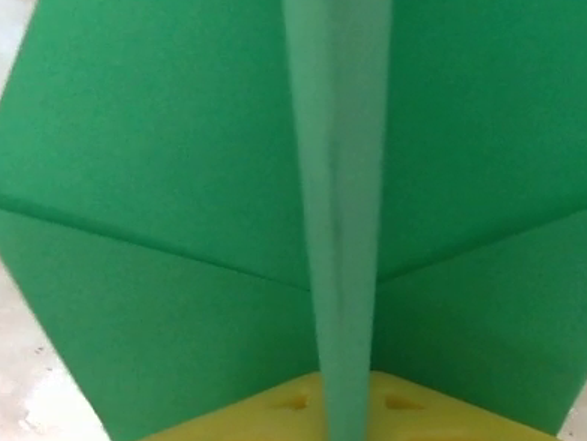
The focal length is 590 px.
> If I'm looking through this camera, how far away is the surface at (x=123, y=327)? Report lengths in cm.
9.6
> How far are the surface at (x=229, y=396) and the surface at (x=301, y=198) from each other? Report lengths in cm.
3.4
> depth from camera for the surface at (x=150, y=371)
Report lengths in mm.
98
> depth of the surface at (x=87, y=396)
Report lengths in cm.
10.2
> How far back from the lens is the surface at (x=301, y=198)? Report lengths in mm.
87
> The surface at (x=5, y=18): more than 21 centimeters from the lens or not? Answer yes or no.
No.
